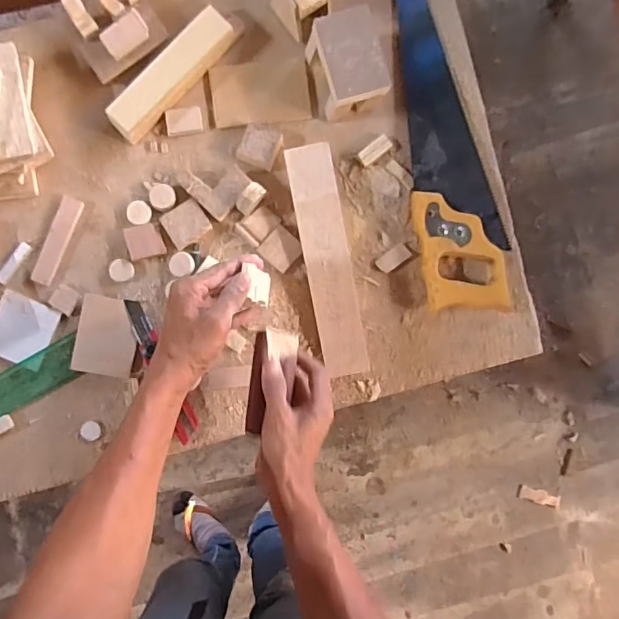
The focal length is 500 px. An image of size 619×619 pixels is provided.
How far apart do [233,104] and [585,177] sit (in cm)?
120.0

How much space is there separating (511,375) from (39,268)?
4.119 ft

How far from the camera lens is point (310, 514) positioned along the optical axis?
429 millimetres

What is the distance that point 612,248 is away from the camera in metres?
1.435

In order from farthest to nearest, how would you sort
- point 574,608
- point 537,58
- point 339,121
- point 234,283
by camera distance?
point 537,58 > point 574,608 > point 339,121 > point 234,283

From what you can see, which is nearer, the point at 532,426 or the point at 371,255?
the point at 371,255

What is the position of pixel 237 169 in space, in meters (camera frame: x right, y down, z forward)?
(-0.084, -0.156, 0.583)

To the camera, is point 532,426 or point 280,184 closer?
point 280,184

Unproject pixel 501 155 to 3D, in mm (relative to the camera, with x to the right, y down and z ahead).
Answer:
(511, -406, 1454)

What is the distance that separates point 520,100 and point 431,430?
91.2cm

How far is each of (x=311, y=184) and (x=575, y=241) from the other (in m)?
1.121

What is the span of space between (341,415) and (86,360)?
0.883m

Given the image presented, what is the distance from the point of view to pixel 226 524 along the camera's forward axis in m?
1.253

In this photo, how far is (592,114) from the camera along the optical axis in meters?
1.529

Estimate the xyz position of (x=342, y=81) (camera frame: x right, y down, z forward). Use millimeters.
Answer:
(32, -239, 568)

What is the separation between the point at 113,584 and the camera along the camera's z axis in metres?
0.340

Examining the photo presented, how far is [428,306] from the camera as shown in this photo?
1.972ft

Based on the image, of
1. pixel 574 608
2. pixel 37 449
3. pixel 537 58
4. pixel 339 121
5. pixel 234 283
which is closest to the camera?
pixel 234 283

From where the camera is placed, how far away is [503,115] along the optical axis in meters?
1.440

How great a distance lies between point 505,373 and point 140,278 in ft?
3.805

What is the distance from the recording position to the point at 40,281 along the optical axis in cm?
55.6

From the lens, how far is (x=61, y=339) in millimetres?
553

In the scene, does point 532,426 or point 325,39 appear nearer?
point 325,39
